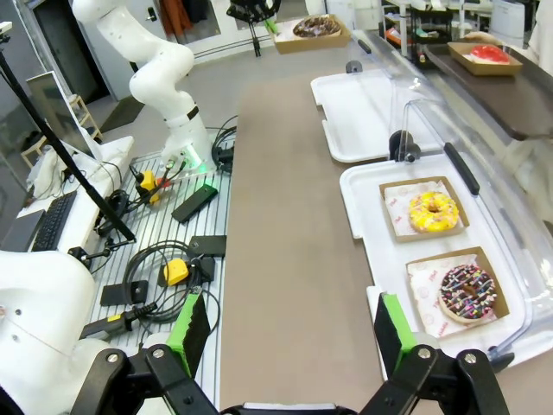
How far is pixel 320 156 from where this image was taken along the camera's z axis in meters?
0.727

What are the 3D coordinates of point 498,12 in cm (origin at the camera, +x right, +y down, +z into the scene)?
(215.7, -195.7, 200.5)

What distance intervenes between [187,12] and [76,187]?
3.431 meters

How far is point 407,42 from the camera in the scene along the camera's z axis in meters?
2.654

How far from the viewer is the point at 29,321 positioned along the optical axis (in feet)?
0.937

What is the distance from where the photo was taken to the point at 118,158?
1.091m

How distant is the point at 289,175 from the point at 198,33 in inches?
151.97

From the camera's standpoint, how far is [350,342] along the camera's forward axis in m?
0.429

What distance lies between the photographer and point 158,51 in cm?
77.7

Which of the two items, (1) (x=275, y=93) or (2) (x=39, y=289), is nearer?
(2) (x=39, y=289)

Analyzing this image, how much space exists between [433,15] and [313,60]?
1.412m

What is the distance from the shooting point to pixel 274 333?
18.36 inches

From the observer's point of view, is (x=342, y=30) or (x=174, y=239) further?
(x=174, y=239)

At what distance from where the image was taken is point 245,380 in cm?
42.2

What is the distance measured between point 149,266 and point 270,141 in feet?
1.554

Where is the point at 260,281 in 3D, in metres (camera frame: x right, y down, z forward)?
(-0.029, 0.117, 0.537)

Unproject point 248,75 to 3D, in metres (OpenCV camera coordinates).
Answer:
(-0.323, -1.557, 3.281)

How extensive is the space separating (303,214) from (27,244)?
3.221 ft

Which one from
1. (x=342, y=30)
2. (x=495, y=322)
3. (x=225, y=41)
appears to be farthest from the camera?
(x=225, y=41)

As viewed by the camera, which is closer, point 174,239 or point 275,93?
point 174,239

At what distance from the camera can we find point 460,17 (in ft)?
7.774

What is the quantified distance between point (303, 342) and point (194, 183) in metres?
0.696

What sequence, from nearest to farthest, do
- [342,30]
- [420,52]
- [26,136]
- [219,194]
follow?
[342,30], [219,194], [26,136], [420,52]
